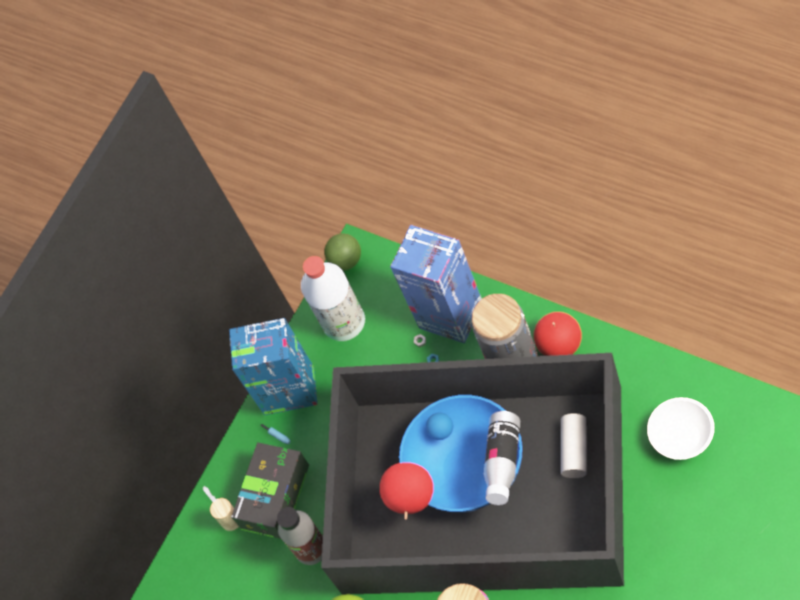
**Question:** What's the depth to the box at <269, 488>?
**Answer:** 2.8 m

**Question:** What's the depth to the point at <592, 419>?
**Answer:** 2.8 m

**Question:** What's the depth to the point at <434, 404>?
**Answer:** 2.8 m

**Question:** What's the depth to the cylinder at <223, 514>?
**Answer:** 2.8 m

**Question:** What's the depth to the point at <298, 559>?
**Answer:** 2.8 m

